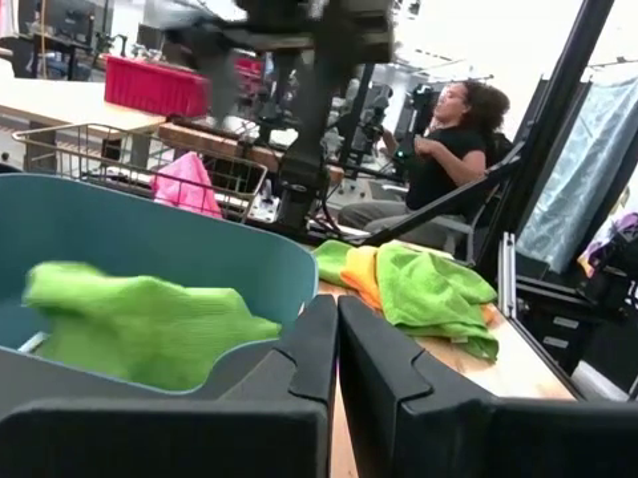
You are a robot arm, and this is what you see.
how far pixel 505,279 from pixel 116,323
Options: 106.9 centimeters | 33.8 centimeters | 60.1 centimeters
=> 60.1 centimeters
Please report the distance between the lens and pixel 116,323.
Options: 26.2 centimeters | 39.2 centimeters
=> 26.2 centimeters
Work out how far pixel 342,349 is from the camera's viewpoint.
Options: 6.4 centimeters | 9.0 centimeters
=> 9.0 centimeters
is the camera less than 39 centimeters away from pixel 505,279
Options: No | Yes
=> No
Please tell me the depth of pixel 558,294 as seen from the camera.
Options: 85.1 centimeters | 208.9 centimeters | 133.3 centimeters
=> 85.1 centimeters
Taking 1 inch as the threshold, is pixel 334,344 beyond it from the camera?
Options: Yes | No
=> Yes
